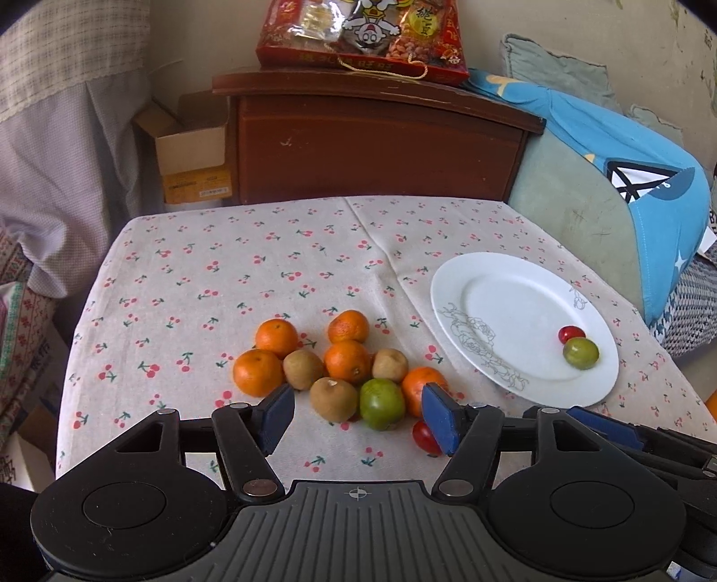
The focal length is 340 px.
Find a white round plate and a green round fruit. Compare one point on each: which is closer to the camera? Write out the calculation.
White round plate: pixel (507, 314), depth: about 29.3 cm
Green round fruit: pixel (382, 403), depth: about 18.9 cm
Compare the depths: 18.9 < 29.3
Closer to the camera: green round fruit
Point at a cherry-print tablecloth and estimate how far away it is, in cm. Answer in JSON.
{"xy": [278, 269], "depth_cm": 30.5}
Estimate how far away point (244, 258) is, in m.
0.309
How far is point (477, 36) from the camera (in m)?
0.598
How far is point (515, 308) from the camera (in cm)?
30.1
